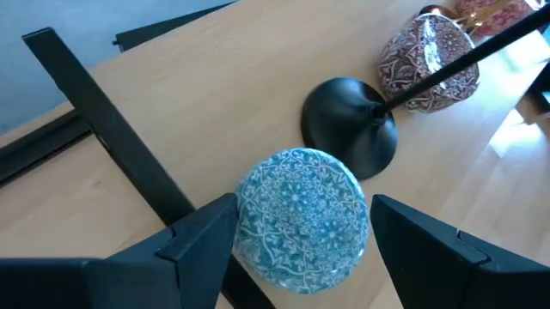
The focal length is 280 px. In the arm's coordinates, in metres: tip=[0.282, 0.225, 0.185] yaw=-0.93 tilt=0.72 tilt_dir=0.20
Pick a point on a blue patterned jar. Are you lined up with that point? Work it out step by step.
Blue patterned jar: at (301, 218)
Where the gripper would land if it went straight down: (297, 207)
Gap right in the image ≈ 0.002 m
Gap up in the image ≈ -0.004 m
Image right, in the arm's axes = (cos(yaw), sin(yaw)) = (cos(-0.93), sin(-0.93)) = (0.598, -0.802)
Image up, in the arm's axes = (-sin(yaw), cos(yaw)) = (0.802, 0.598)
Move = gap right * image right + gap up * image up = 0.002 * (0.598, -0.802) + (-0.004) * (0.802, 0.598) = (-0.002, -0.004) m
Goal = tip + move = (0.282, 0.225) + (-0.002, -0.004) = (0.280, 0.221) m
Distance to move = sqrt((-0.002)^2 + (-0.004)^2) = 0.004 m
Lined up (within 0.02 m)? 0.004 < 0.02, so yes
